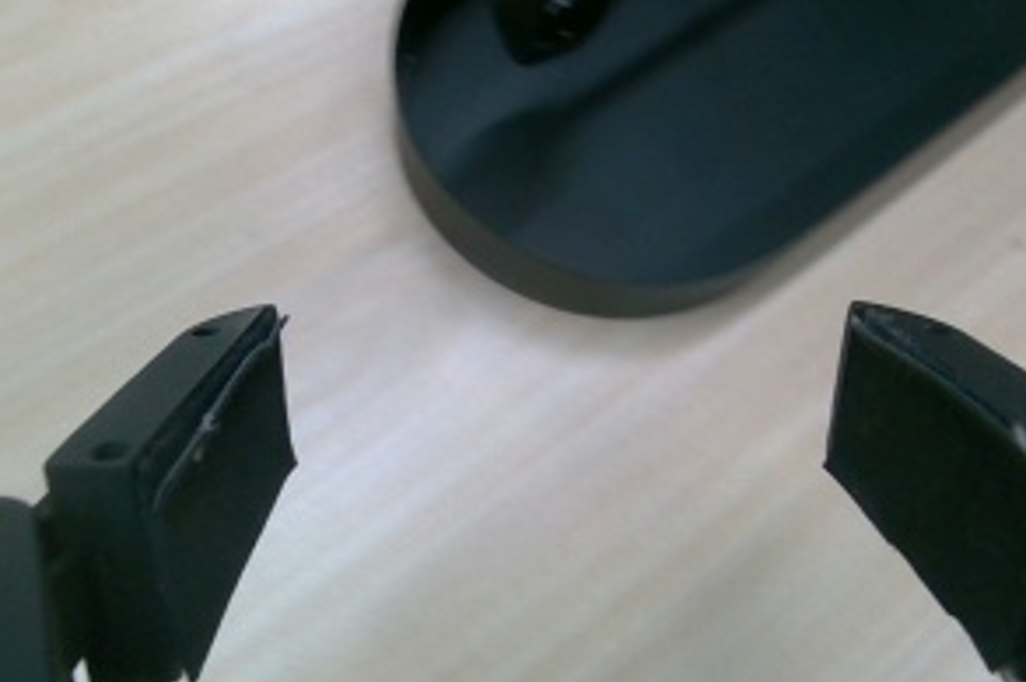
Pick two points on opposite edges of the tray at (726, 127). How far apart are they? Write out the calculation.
Physical span ≈ 21.6 cm
Opposite edges: (397, 97), (978, 97)
Span in pixels = 978 − 397 = 581 px
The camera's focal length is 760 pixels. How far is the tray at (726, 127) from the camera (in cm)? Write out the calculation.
Distance = focal length × physical span ÷ span in pixels = 760 × 21.6 ÷ 581 = 28.3 cm
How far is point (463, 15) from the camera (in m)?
0.28
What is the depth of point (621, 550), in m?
0.21
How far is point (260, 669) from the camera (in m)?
0.20
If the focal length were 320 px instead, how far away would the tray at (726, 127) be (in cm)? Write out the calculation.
Distance = focal length × physical span ÷ span in pixels = 320 × 21.6 ÷ 581 = 11.9 cm
